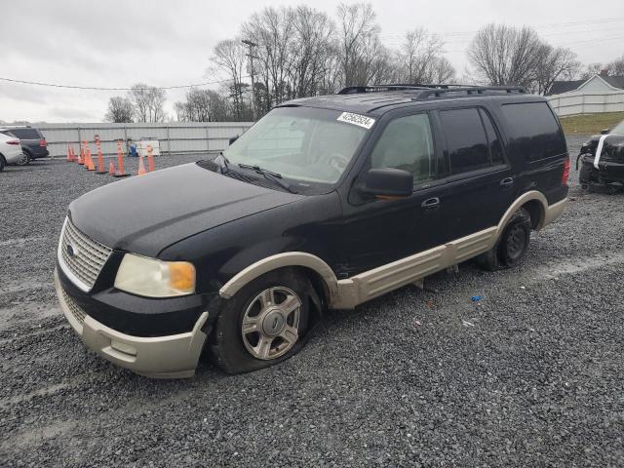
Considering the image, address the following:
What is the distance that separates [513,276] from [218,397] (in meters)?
3.46

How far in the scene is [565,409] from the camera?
2740 millimetres

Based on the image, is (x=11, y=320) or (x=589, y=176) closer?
(x=11, y=320)

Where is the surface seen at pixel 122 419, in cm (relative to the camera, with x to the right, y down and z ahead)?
(-108, 106, 258)

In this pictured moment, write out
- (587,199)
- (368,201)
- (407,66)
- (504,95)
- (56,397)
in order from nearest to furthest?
(56,397) < (368,201) < (504,95) < (587,199) < (407,66)

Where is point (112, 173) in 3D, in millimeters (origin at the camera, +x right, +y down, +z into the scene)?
(-5891, -1800, 13406)

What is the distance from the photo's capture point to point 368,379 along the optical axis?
2982 mm

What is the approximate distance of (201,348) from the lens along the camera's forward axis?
8.86 feet

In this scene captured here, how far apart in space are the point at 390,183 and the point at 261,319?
1.26 meters

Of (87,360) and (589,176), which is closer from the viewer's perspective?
(87,360)

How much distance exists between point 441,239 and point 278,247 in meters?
1.71

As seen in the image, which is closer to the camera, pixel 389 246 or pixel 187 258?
pixel 187 258

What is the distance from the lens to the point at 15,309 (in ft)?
12.9

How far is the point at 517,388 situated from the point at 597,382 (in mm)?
567

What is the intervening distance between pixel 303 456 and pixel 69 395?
1.51m

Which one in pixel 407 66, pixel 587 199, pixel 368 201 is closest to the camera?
pixel 368 201

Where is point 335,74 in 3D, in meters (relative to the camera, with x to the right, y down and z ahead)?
(3.18, -21.23, 60.44)

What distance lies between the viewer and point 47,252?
5.61 meters

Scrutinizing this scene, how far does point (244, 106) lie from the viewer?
187ft

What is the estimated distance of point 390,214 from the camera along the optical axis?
349cm

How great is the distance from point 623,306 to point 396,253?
2294 mm

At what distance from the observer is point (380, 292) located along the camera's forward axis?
3.58 meters

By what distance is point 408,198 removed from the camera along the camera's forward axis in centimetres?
358
